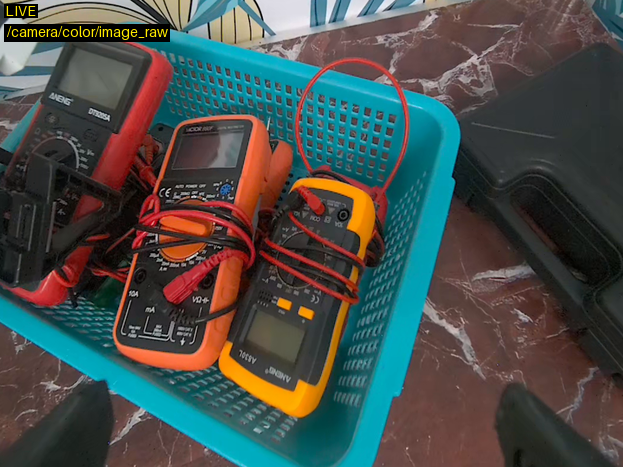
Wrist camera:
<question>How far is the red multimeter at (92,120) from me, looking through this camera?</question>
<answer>29.7 centimetres</answer>
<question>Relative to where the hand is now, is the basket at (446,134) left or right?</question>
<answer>Right</answer>
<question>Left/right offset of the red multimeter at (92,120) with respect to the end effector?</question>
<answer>Left 15.4 centimetres</answer>
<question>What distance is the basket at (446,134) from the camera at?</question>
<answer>30.0 centimetres</answer>
